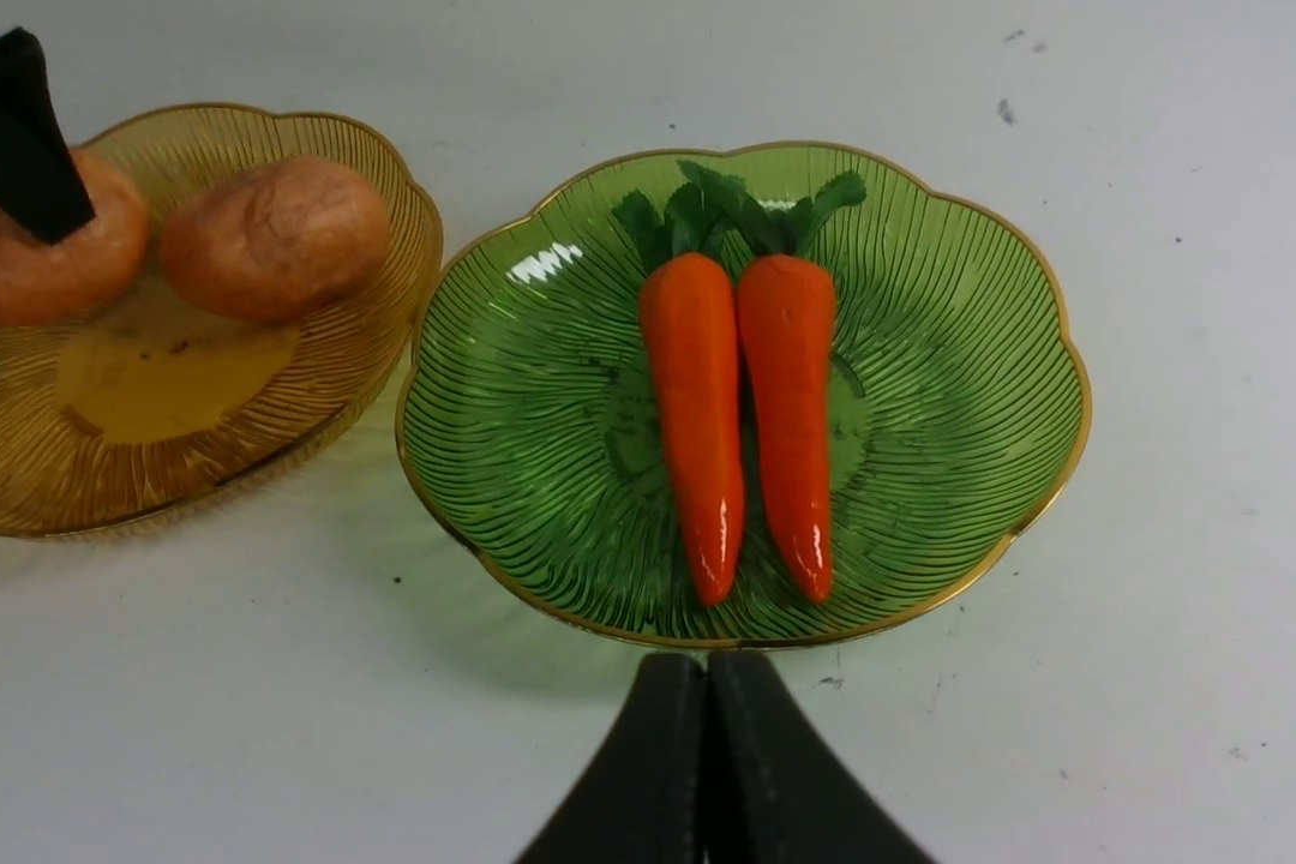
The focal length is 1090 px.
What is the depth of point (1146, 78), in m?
0.559
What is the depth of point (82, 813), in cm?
36.2
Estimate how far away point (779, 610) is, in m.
0.377
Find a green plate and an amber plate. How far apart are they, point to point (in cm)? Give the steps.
Green plate: pixel (526, 424), depth ≈ 44.0 cm
Amber plate: pixel (72, 427), depth ≈ 45.7 cm
Difference in the image plane ≈ 19.1 cm
Depth difference = 45.7 − 44.0 = 1.7 cm
Total distance = √(difference in the image plane² + depth difference²) = √(19.1² + 1.7²) = 19.2 cm
